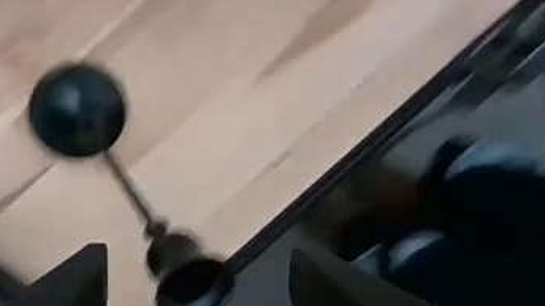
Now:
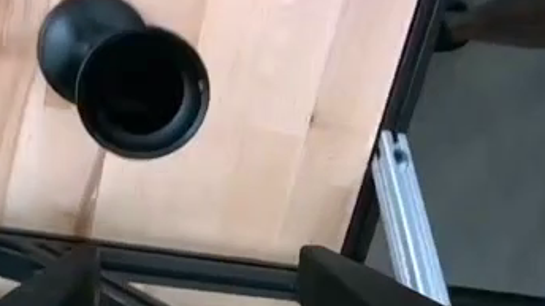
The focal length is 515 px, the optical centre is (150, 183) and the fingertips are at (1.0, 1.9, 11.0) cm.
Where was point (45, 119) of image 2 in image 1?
[5, 134]
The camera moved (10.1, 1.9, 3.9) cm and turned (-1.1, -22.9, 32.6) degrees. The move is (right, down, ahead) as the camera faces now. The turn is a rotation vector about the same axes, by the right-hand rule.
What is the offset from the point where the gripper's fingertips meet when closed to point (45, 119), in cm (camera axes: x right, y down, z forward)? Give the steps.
Same point in image 1: (5, 134)
Lens distortion: small
With the camera's turn undone = (5, 134) rotated by (1.1, 22.9, -32.6) degrees = (198, 153)
Disparity in x = 198 - 45 = 153 px
Pixels from centre = 198 - 150 = 48 px
Depth = (focal length · move right - pixels from centre · move ahead) / disparity = (515 · 10.1 - 48 · 3.9) / 153 = (5201.5 - 187.2) / 153 = 5014.3 / 153 = 32.8 cm
Right of the camera = (x - centre x) · depth / focal length = (45 - 150) · 32.8 / 515 = -6.7 cm
Down from the camera = (y - centre y) · depth / focal length = (119 - 183) · 32.8 / 515 = -4.1 cm
From the fingertips = (right, down, depth) - fingertips = (-6.7, -4.1, 32.8) - (1.0, 1.9, 11.0) = (-7.7, -6.0, 21.8) cm
Between the fingers? no
